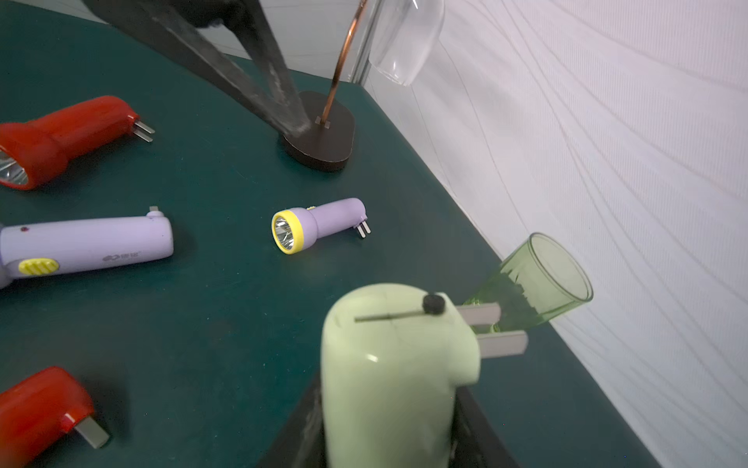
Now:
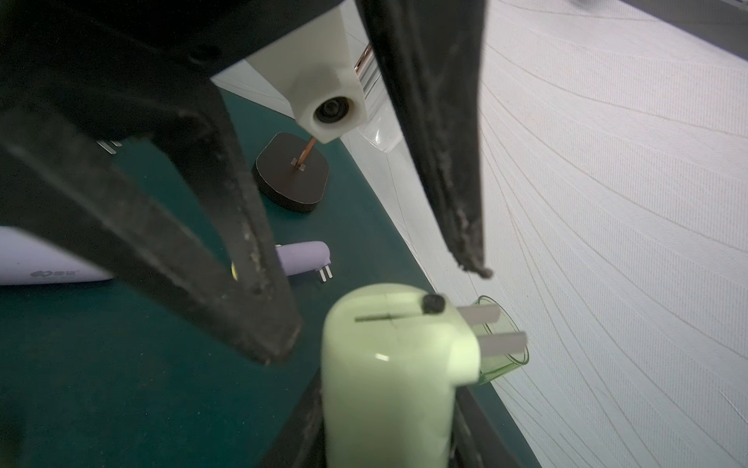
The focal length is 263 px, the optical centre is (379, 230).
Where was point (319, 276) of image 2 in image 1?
[357, 232]
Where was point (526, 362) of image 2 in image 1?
[590, 298]
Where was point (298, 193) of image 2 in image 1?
[325, 152]
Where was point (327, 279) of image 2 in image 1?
[366, 234]
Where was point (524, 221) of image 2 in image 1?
[583, 141]
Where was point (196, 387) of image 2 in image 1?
[258, 343]
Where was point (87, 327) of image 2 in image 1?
[159, 300]
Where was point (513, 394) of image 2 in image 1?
[575, 332]
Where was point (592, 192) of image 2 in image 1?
[677, 88]
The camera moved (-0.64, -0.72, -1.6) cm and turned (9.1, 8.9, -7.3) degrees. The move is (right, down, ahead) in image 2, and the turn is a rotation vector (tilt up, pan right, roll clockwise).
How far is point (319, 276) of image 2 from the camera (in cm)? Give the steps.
Same point in image 1: (357, 232)
Lens distortion: small
With the camera's turn undone = (357, 232) rotated by (-9.1, -8.9, 7.3) degrees = (312, 269)
Parallax in x = 312 - 319 = -7 px, too small to triangulate
Depth ≈ 39.1 cm
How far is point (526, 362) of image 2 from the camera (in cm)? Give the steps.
Same point in image 1: (590, 298)
Lens distortion: small, but non-square pixels can throw off triangulation
Depth ≈ 30.2 cm
